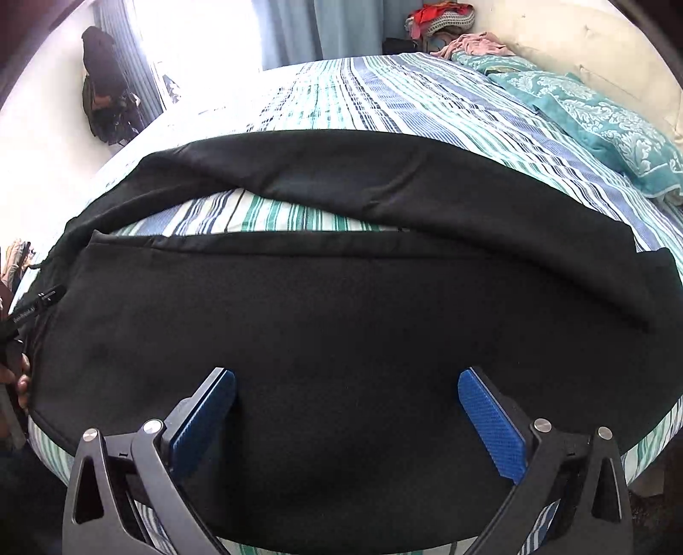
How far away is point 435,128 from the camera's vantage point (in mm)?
297

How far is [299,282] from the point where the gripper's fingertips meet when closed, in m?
0.05

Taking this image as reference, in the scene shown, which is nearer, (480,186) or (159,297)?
(159,297)

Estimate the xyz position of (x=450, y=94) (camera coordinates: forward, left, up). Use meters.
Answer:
(0.448, -0.246, 0.468)

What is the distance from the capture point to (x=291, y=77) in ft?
2.49

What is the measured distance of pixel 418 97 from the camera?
42.9 centimetres

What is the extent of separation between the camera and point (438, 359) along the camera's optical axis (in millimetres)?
106

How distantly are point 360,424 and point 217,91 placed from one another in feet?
4.93

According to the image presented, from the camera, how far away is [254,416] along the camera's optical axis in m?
0.10

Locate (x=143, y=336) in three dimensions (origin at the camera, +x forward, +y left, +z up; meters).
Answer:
(0.123, 0.122, -0.026)

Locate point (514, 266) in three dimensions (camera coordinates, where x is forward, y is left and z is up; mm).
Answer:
(132, -99, 16)

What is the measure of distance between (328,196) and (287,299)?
0.08 m

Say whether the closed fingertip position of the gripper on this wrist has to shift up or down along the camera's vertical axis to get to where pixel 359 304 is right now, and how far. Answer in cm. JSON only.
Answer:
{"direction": "up", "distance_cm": 3.2}

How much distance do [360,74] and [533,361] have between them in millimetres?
946

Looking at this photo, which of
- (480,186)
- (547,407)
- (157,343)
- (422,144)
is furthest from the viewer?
(422,144)

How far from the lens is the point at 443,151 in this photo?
0.625ft

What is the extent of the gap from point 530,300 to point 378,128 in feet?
0.99

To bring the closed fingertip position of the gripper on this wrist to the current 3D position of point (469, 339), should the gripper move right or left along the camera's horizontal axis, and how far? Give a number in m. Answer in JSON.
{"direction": "right", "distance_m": 0.055}

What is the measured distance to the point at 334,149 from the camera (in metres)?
0.21

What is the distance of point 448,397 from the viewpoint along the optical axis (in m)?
0.10

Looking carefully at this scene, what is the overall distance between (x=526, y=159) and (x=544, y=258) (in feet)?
0.64

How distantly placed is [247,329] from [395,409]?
0.08m

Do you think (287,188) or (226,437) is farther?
(287,188)

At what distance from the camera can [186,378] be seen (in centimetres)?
10.8

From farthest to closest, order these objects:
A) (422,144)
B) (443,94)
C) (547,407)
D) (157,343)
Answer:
(443,94), (422,144), (157,343), (547,407)

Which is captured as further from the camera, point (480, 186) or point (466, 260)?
point (480, 186)

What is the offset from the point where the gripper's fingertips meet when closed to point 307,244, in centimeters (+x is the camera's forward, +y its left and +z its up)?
(2.5, 2.4, 6.6)
